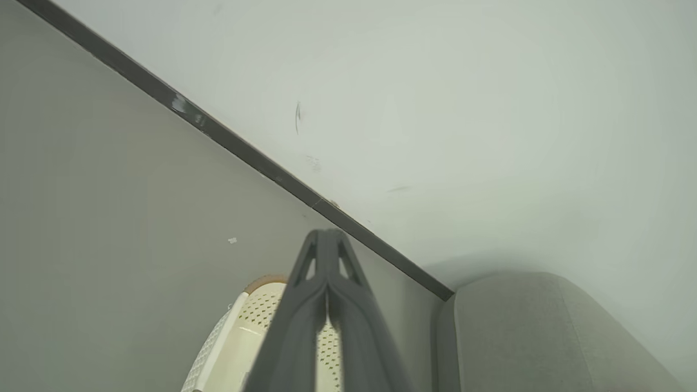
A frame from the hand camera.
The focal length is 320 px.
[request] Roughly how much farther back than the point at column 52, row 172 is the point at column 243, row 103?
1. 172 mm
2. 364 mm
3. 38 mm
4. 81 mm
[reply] 1. 172 mm
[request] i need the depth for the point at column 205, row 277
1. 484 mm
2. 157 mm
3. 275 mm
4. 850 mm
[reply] 1. 484 mm
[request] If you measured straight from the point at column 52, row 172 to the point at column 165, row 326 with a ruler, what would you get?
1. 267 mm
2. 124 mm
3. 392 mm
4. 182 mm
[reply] 1. 267 mm
